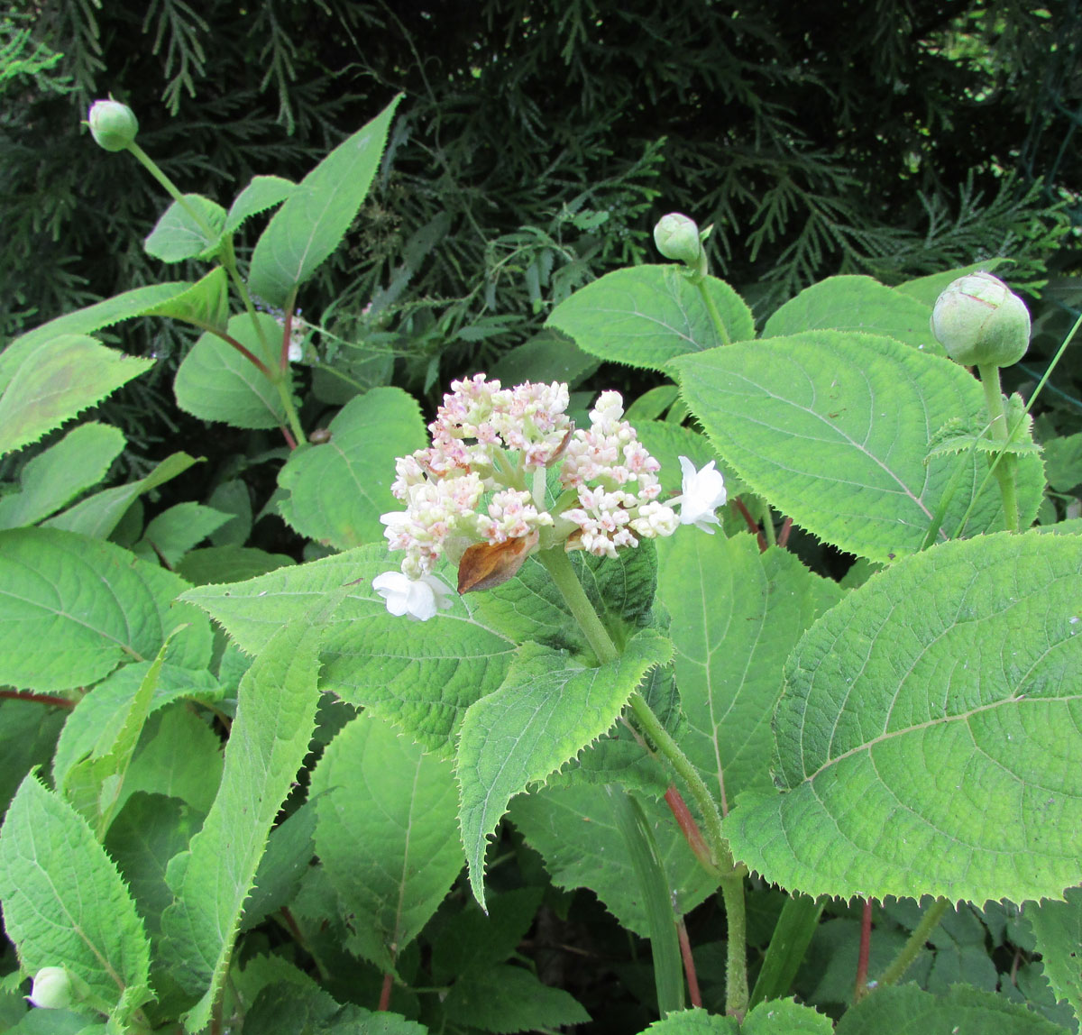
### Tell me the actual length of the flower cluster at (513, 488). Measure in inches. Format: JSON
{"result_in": 3.7}

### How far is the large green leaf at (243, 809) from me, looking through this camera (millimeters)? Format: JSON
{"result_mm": 344}

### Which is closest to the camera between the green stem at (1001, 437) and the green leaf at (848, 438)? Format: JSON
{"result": "green stem"}

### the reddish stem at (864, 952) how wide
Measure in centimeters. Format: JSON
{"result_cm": 0.4}

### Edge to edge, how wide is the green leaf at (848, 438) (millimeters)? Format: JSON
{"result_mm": 73}

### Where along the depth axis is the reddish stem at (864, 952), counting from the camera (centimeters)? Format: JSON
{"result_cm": 42.1}

